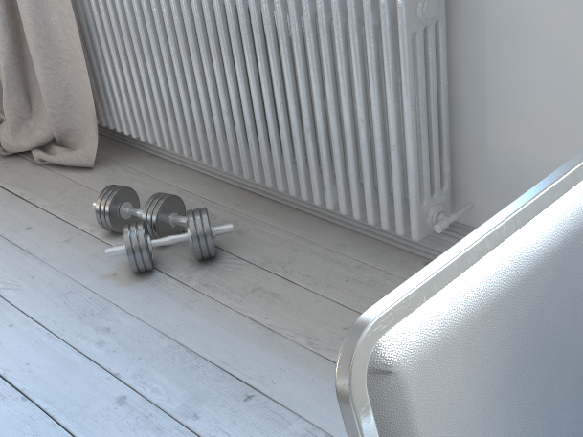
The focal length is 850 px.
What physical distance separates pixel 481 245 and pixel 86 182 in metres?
2.18

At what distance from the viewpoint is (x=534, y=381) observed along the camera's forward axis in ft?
2.11

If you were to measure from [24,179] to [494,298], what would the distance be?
235cm

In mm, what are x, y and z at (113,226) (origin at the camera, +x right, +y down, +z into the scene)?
(-479, 21, 2274)

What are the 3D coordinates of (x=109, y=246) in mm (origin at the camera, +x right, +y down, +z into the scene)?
(-490, 75, 2273)

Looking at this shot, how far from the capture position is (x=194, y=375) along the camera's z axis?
175cm

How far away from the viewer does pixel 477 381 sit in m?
0.60

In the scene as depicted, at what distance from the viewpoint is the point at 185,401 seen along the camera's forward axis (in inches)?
66.4

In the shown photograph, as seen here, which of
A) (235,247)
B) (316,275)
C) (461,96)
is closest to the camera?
(461,96)

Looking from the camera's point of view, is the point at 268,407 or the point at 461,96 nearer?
the point at 268,407

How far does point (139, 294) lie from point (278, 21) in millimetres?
721

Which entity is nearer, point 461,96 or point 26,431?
point 26,431

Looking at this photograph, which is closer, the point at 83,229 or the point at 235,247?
the point at 235,247

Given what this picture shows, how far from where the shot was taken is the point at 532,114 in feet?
5.58

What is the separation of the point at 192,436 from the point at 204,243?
0.60 metres

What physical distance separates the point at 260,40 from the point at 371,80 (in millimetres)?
338

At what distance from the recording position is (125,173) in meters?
2.65

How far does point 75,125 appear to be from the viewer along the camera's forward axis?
2.71 metres

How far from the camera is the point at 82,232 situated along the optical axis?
2.36 metres

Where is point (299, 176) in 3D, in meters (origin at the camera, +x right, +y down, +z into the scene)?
(0.02, -0.10, 2.09)

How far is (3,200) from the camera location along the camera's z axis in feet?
8.54

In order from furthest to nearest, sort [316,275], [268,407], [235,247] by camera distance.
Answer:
1. [235,247]
2. [316,275]
3. [268,407]

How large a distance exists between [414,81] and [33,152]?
4.99 feet
